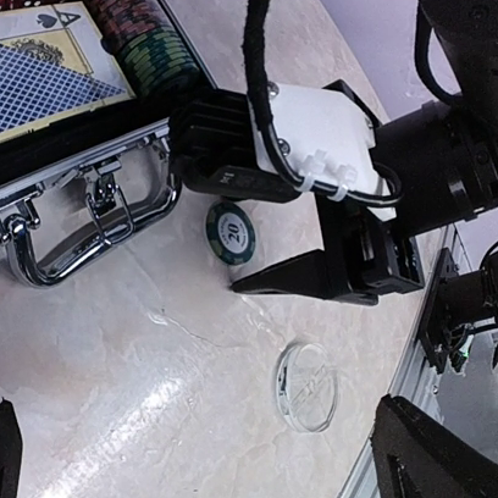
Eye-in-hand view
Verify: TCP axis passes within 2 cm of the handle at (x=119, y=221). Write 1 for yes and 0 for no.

0

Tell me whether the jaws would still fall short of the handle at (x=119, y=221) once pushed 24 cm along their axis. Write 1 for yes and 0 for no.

0

